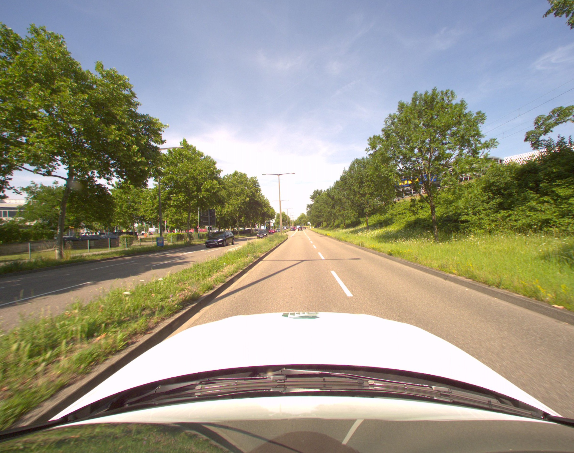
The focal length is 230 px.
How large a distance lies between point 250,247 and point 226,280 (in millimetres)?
7270

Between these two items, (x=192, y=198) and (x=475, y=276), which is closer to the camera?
(x=475, y=276)

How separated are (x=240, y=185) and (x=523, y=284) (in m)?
51.7

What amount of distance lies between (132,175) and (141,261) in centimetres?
558

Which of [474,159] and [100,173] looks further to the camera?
[100,173]

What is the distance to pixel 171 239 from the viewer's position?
1634 inches

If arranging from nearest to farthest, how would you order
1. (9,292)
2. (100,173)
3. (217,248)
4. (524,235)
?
(9,292) → (524,235) → (100,173) → (217,248)

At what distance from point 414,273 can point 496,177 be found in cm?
1360

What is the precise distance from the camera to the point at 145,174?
50.5 feet

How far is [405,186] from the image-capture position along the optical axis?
15522mm

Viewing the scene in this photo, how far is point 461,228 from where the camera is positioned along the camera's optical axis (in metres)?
14.6

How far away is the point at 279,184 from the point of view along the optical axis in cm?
3645

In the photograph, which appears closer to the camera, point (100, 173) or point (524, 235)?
point (524, 235)

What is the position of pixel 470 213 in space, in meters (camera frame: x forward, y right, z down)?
(15.50, 13.05, -0.91)

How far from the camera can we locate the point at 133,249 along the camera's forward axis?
22919 mm

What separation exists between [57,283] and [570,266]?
604 inches

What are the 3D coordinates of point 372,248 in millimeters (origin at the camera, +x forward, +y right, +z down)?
(13408, 5179, 1321)

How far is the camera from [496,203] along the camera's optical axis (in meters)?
13.4

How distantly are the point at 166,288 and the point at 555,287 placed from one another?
7.38 meters

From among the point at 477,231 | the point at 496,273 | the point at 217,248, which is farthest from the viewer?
the point at 217,248

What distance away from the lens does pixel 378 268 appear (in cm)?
814

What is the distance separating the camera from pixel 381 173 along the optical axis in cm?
1275

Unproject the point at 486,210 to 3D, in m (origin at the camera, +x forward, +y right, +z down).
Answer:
(14.13, 12.93, -1.01)
